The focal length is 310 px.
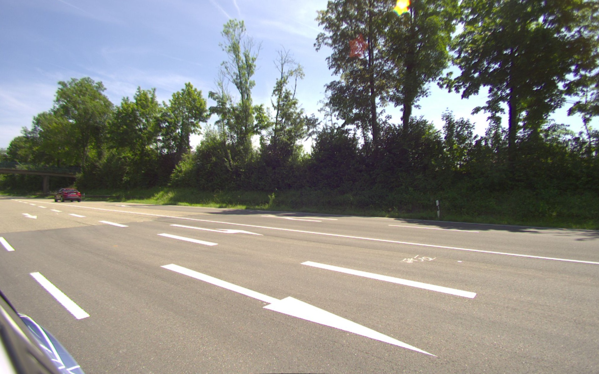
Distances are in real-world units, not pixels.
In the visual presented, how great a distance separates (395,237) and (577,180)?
1211 cm

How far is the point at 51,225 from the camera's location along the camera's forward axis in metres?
13.0

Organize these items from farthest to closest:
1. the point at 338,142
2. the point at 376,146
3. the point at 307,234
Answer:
the point at 338,142, the point at 376,146, the point at 307,234

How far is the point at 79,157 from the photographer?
6395 cm

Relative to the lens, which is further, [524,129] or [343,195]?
[343,195]

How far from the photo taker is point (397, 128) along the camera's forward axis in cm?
2176

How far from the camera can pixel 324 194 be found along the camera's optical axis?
2311 centimetres

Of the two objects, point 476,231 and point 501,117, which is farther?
point 501,117

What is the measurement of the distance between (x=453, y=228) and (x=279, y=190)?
17.2m

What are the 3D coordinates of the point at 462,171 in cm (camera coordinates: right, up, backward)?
(1055, 89, -1955)

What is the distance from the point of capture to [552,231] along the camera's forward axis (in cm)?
1056

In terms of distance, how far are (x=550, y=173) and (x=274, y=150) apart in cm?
1898

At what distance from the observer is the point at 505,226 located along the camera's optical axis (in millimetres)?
11829

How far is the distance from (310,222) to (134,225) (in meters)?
7.26

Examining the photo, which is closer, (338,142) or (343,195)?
(343,195)

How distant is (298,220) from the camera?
46.0ft

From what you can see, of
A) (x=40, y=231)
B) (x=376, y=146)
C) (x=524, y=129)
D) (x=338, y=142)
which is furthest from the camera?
(x=338, y=142)

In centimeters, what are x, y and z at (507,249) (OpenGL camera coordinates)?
(484, -141, -708)

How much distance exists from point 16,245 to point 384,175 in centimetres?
1852

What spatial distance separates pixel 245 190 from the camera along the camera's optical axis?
29.3 meters

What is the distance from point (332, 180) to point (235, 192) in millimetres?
10368

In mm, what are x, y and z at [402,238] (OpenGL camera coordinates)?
(3007, -1419, -8682)

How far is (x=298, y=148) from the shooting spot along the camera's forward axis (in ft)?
89.8
